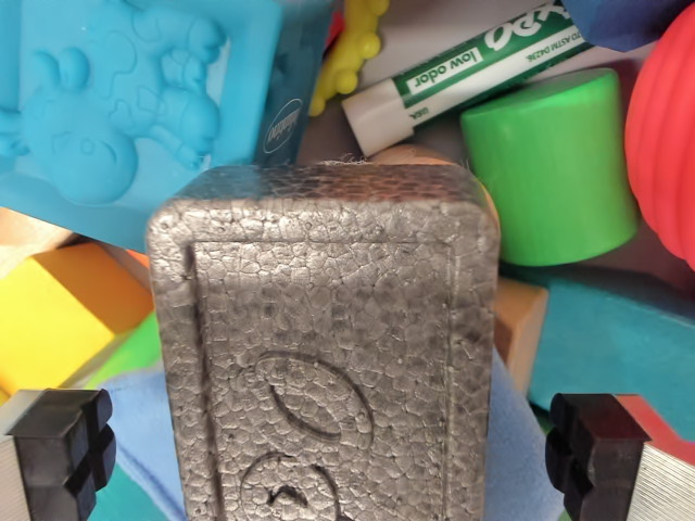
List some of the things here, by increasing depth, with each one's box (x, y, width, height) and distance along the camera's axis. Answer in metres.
- gray foam block: [149, 165, 349, 356], 0.084 m
- blue plastic toy block: [0, 0, 333, 251], 0.102 m
- red ribbed ball: [626, 4, 69, 265], 0.121 m
- blue cloth: [105, 352, 458, 169], 0.123 m
- green cylinder block: [462, 68, 178, 198], 0.144 m
- orange wooden block: [495, 278, 53, 117], 0.154 m
- yellow block: [0, 243, 153, 151], 0.162 m
- white green marker: [343, 0, 249, 156], 0.162 m
- yellow plastic toy: [309, 0, 81, 116], 0.163 m
- blue plastic toy block: [504, 266, 191, 174], 0.166 m
- orange wooden block: [0, 208, 74, 71], 0.167 m
- orange wooden block: [371, 144, 82, 21], 0.167 m

